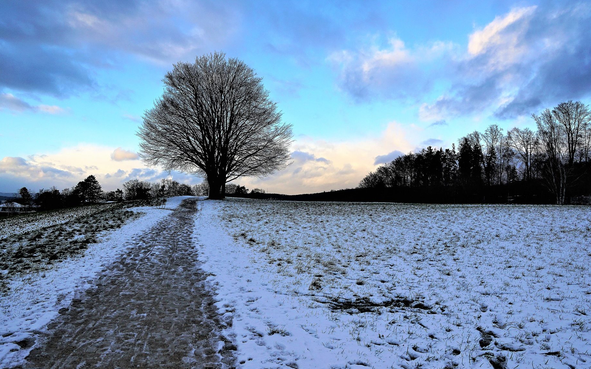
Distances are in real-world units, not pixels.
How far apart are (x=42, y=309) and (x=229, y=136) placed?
2354cm

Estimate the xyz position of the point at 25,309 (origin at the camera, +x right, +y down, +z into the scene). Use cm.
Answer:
(-514, 238, 504)

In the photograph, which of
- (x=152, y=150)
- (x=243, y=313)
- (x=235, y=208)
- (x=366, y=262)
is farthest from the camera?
(x=152, y=150)

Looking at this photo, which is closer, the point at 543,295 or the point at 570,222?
the point at 543,295

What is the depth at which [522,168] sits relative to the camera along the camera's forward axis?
43.0 m

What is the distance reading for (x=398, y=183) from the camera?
192 ft

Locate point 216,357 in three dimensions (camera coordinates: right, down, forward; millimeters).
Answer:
(-1168, 2570, 3885)

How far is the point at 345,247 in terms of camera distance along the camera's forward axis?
11087 mm

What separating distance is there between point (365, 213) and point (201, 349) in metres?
16.5

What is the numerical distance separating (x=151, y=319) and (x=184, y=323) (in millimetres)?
674

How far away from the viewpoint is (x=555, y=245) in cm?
972

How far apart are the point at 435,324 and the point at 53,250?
11748 millimetres

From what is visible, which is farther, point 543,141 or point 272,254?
point 543,141

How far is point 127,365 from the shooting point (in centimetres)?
357

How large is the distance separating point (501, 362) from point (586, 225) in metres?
13.5

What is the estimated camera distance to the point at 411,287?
6.95m

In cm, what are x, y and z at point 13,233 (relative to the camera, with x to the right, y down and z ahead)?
(-1436, 250, 1348)

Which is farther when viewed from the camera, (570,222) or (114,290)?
(570,222)

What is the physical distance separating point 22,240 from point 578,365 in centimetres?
1637

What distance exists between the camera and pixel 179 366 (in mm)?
3623

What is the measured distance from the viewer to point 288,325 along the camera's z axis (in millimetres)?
4935

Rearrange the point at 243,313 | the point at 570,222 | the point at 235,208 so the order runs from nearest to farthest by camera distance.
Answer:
the point at 243,313, the point at 570,222, the point at 235,208

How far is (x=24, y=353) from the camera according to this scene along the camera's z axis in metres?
3.78
